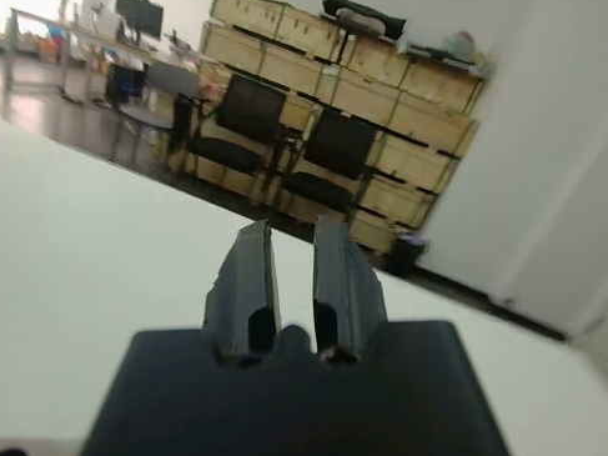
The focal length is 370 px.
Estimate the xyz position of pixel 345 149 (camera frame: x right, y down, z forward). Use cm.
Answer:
(27.7, -52.9, 252.1)

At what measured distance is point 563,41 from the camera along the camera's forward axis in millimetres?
2217

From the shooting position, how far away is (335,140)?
2.531 m

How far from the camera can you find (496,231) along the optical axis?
246.6cm

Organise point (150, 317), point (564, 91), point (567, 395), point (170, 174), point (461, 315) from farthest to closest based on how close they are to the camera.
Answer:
point (170, 174), point (564, 91), point (461, 315), point (567, 395), point (150, 317)

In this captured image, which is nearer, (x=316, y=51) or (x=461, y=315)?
(x=461, y=315)

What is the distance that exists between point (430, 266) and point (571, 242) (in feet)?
2.824

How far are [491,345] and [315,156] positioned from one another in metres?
2.167

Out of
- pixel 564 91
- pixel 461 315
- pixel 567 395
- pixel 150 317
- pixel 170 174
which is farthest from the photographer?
pixel 170 174

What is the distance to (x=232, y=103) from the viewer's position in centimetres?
261.6

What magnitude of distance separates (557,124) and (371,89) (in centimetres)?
116.4

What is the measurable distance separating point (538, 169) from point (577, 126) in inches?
12.28

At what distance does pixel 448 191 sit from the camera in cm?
252.3

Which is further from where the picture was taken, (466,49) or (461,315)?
(466,49)

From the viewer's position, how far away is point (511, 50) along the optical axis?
230.8 centimetres

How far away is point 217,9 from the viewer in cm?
289.8

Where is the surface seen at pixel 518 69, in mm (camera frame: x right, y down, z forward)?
(1319, -973, 2316)

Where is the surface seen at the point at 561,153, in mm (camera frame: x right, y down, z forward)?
(1574, -458, 2290)

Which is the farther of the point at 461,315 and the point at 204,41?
the point at 204,41

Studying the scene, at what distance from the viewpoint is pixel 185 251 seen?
17.40 inches

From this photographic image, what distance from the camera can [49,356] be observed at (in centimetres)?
25.0

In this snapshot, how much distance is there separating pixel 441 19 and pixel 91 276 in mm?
2833

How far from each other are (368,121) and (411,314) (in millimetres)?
2280
